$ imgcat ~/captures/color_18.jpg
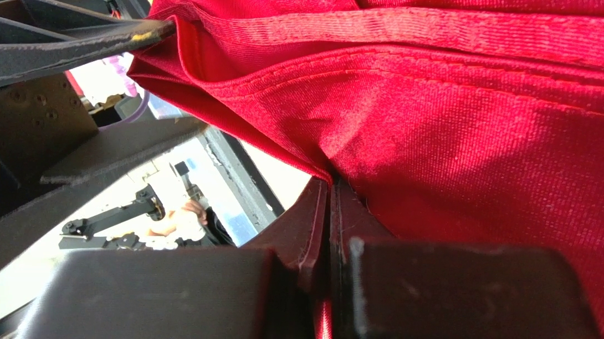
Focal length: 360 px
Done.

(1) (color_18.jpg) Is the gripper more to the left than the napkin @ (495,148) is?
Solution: yes
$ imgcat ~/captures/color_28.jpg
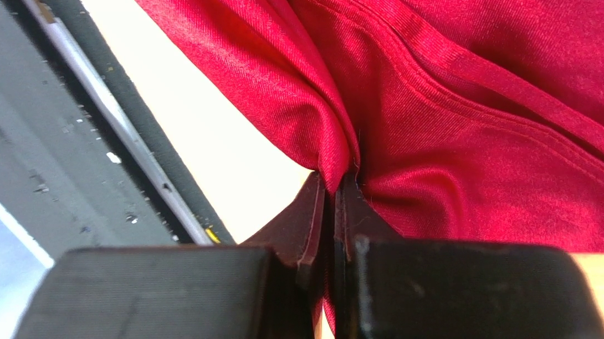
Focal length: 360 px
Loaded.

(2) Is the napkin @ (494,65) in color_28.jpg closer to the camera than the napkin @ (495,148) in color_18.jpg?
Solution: no
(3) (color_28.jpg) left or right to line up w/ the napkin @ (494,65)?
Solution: right
